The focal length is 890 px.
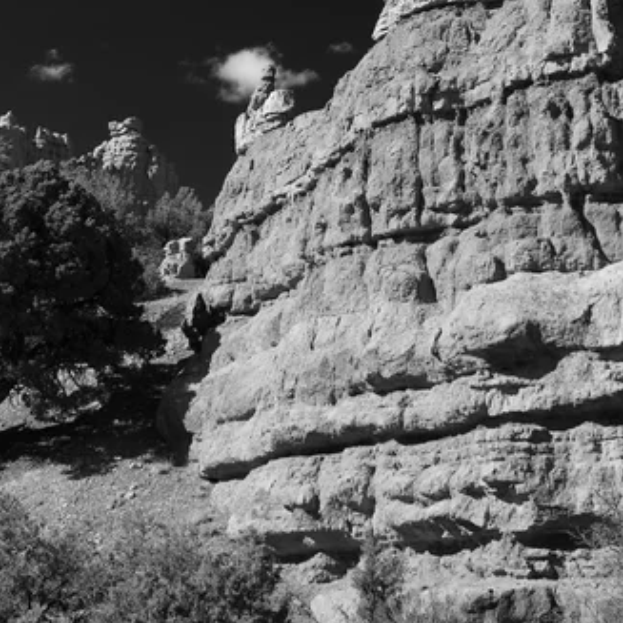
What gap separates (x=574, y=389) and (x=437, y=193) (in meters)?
6.08

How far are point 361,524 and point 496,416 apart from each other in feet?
10.9

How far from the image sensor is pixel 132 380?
27400 millimetres

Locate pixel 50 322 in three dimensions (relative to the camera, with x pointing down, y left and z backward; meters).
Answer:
(0.30, 6.93, -23.35)

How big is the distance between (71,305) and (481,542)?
13.8m

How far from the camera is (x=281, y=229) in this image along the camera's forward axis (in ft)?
76.7

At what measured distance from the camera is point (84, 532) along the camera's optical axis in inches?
683

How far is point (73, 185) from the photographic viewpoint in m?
25.8

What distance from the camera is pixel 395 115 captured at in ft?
67.1

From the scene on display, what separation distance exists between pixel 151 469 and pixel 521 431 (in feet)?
32.7

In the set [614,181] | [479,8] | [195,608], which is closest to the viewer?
[195,608]

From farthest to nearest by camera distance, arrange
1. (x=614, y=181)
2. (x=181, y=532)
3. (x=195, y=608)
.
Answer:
1. (x=614, y=181)
2. (x=181, y=532)
3. (x=195, y=608)

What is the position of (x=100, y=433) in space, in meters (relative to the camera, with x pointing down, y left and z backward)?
(3.32, 5.77, -24.12)

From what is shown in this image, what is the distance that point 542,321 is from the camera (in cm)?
1560

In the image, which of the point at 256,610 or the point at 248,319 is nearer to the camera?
the point at 256,610

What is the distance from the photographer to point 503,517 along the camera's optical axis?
49.0 feet

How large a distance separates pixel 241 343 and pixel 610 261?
30.9 ft

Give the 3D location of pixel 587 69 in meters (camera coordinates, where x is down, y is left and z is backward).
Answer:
(-4.97, -5.66, -18.29)

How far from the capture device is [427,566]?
15727 millimetres

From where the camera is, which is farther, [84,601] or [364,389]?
[364,389]

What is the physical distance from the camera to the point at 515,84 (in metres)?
18.9

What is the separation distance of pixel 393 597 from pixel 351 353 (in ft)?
17.2
